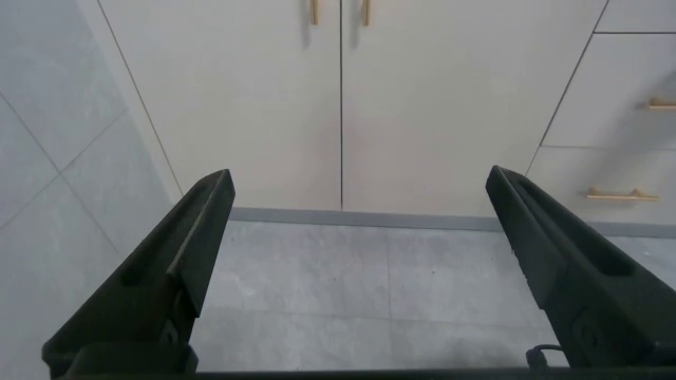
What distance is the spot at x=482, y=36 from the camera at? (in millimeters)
562 mm.
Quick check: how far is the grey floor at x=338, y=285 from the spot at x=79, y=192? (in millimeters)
581 mm.
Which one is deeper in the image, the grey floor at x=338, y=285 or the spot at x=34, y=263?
The grey floor at x=338, y=285.
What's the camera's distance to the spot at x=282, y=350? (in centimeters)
73.5 cm.
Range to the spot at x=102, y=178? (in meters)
0.654 m.
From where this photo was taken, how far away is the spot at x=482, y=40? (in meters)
0.567 m.
